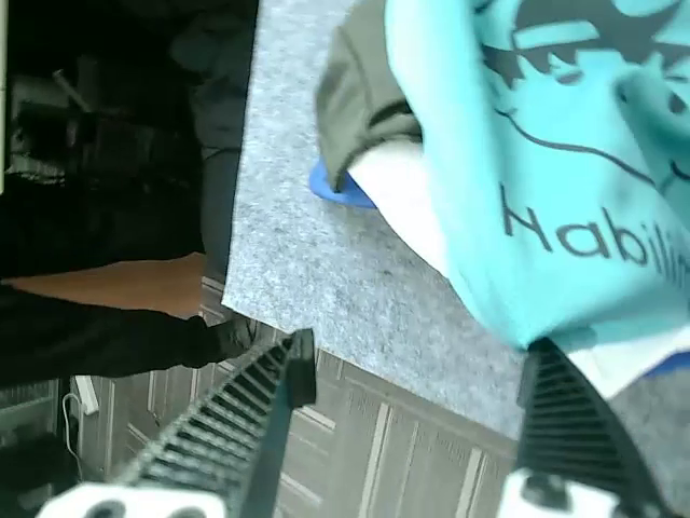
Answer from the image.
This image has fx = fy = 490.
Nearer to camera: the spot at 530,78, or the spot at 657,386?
spot at 530,78

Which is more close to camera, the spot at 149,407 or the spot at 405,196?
spot at 405,196

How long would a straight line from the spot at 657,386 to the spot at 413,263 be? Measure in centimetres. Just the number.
15.2

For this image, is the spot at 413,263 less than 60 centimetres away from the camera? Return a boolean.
true

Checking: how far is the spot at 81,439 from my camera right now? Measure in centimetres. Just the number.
217.4

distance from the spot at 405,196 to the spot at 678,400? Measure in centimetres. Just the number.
17.4

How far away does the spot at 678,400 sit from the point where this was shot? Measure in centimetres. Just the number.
24.8

